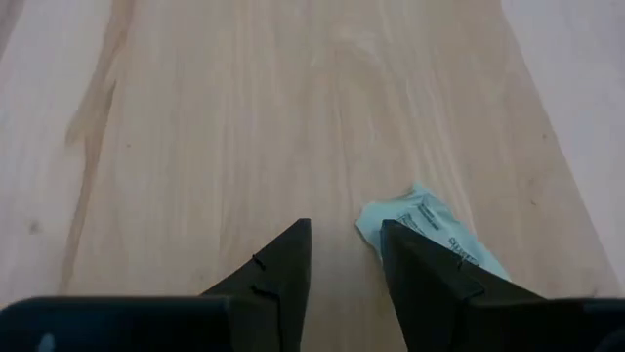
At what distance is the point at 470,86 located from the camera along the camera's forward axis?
0.451 feet

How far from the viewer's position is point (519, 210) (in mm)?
118

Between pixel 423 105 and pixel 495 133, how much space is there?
32 mm

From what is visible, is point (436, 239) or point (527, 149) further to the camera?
point (527, 149)

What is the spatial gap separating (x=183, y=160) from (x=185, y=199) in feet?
0.046

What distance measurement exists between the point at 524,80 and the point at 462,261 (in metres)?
0.113

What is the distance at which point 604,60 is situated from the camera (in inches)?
6.10

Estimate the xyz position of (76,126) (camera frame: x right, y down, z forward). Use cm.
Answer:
(-8.2, -1.8, 10.8)

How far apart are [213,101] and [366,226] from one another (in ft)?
0.237

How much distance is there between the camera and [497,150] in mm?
127

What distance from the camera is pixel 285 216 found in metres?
0.105

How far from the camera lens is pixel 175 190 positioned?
0.343 ft

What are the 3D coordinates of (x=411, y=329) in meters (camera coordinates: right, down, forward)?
(0.026, 0.039, 0.081)

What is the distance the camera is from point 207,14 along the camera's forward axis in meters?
0.132

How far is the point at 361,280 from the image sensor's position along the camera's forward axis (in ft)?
0.323

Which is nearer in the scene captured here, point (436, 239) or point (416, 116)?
point (436, 239)

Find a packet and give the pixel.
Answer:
[435,235]
